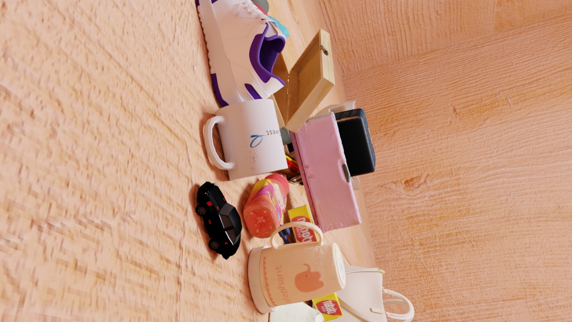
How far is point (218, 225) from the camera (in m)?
0.459
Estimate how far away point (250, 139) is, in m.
0.517
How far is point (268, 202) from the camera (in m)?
0.621
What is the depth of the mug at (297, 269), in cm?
57.0
